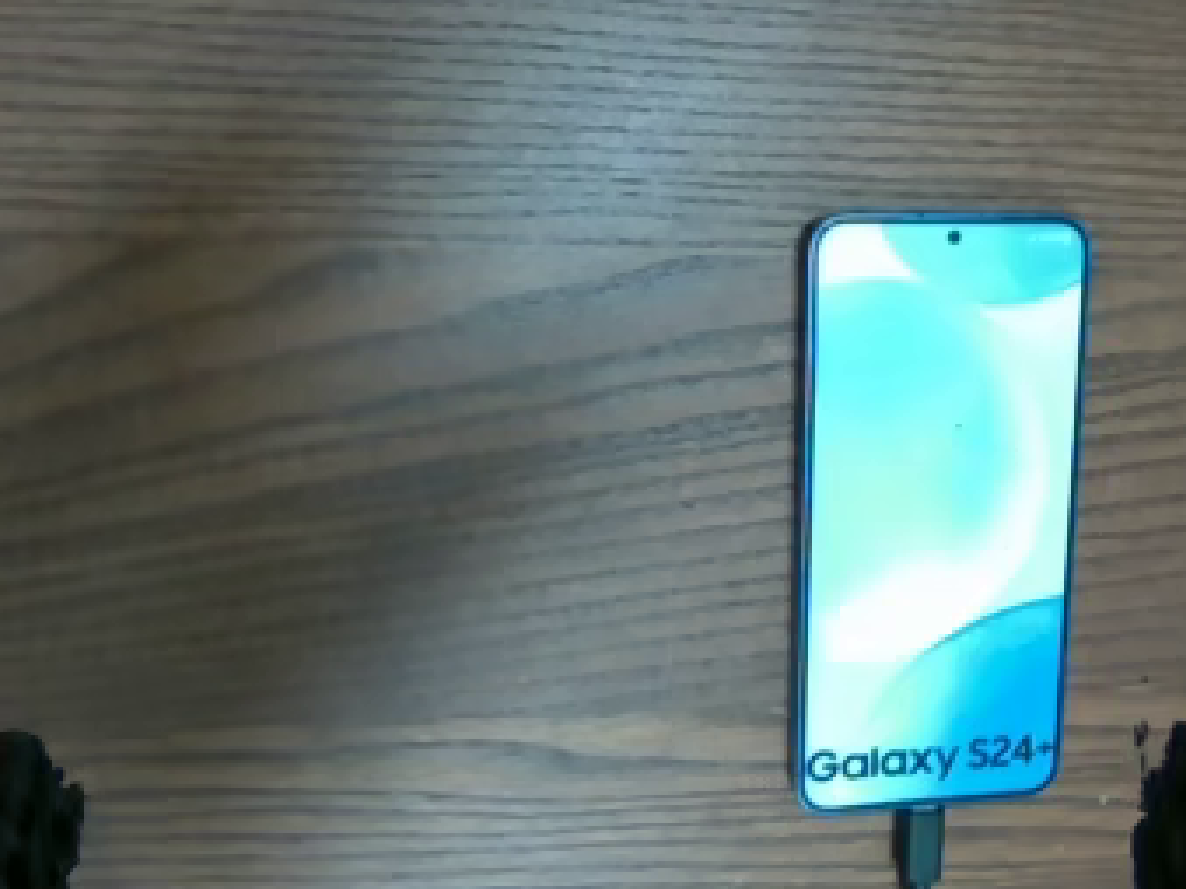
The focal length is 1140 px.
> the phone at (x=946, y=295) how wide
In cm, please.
Width-wise, the phone at (x=946, y=295) comes in at 7.5 cm.
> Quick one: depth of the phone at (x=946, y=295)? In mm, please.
The phone at (x=946, y=295) lies at roughly 287 mm from the camera.
